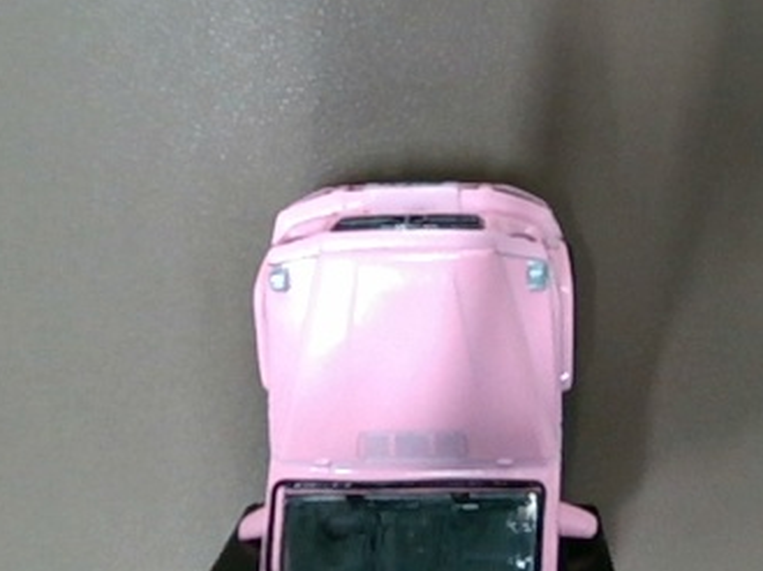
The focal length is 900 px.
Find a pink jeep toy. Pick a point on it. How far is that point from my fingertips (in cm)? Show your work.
Where the fingertips would meet: pixel (420, 550), depth ≈ 16.4 cm
Pink jeep toy: pixel (410, 303), depth ≈ 12.9 cm
Ahead = object depth - fingertip depth = 12.9 - 16.4 = -3.5 cm
Right of the fingertips ≈ 0.1 cm
Down from the fingertips ≈ -4.9 cm
Distance = √(ahead² + right² + down²) = √((-3.5)² + 0.1² + (-4.9)²) = 6.0 cm
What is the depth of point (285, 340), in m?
0.13
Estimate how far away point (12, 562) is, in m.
0.19
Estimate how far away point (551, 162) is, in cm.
16.1
